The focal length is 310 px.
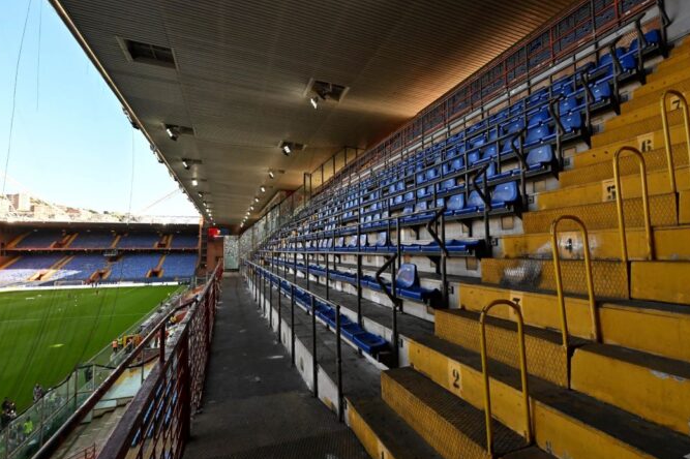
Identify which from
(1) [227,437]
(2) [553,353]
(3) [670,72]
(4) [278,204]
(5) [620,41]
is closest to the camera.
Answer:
(2) [553,353]

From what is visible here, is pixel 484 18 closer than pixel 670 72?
No

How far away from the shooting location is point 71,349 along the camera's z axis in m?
11.2

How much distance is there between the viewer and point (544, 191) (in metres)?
2.86

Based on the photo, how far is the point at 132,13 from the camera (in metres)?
4.20

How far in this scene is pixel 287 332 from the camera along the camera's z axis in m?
4.24

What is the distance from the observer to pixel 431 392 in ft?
5.88

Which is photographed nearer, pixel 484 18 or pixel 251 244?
pixel 484 18

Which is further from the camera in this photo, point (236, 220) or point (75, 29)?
point (236, 220)

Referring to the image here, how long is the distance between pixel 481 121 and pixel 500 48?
125 cm

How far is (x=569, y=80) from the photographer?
434 cm

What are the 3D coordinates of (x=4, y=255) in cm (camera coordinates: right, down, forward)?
(-3237, 251, 2789)

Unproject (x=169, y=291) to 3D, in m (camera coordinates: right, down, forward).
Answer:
(-13.39, 4.67, 22.85)

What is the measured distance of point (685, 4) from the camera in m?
3.34

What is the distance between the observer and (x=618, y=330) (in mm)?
1455

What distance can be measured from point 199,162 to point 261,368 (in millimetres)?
9233

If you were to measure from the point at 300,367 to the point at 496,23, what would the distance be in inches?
225

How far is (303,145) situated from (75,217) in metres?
33.5

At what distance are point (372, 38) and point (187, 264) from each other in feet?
107

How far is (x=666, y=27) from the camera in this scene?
11.3 ft

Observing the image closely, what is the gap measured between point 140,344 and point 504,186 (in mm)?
3111

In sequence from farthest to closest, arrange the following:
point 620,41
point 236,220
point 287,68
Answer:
point 236,220 → point 287,68 → point 620,41

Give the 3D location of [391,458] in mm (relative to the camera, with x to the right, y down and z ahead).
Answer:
(230, 1158, 1571)
